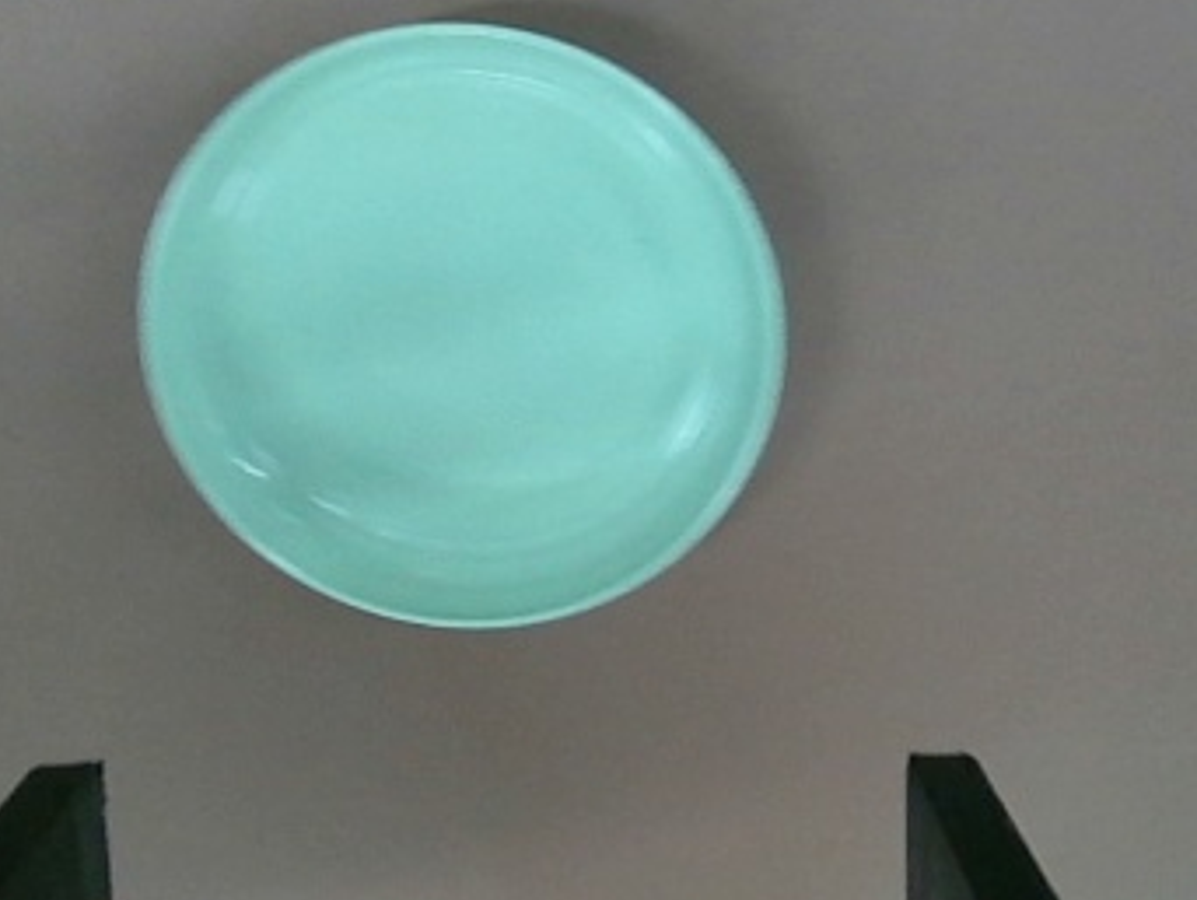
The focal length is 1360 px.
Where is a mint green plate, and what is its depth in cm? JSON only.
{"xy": [460, 309], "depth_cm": 44.1}
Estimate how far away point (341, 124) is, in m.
0.422
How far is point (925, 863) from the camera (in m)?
0.141
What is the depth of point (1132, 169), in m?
0.420
